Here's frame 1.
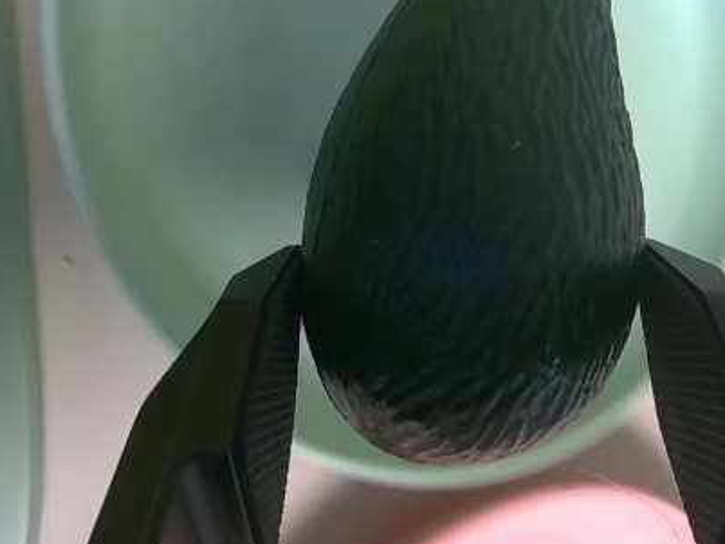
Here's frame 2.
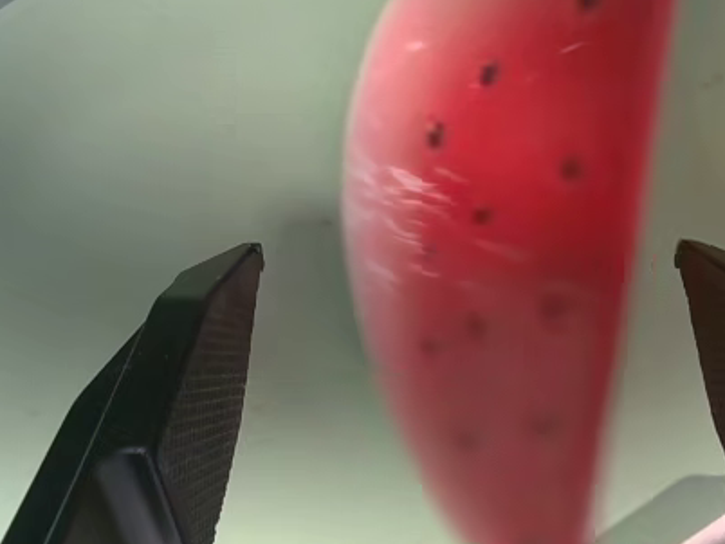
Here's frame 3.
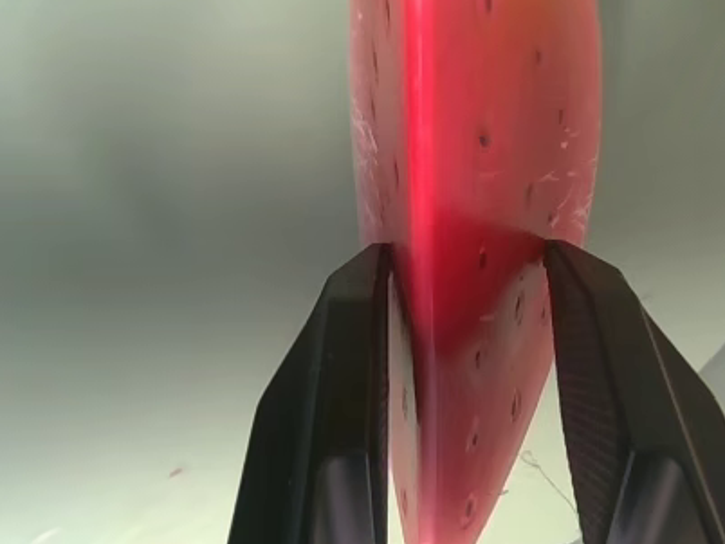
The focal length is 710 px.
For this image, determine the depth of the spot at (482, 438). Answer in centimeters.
about 12.2 cm

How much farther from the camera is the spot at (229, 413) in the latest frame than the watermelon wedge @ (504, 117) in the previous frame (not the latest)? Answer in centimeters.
3.2 cm

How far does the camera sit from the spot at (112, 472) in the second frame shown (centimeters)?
about 7.7 cm

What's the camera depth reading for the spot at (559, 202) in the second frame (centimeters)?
about 13.9 cm

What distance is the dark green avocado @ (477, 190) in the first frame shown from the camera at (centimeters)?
about 9.5 cm

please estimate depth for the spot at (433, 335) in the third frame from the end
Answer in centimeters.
about 10.0 cm

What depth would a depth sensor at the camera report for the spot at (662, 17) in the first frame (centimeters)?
about 18.7 cm

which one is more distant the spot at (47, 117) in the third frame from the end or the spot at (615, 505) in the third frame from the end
the spot at (615, 505) in the third frame from the end

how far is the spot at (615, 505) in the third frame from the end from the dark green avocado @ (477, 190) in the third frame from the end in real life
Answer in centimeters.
about 14.3 cm

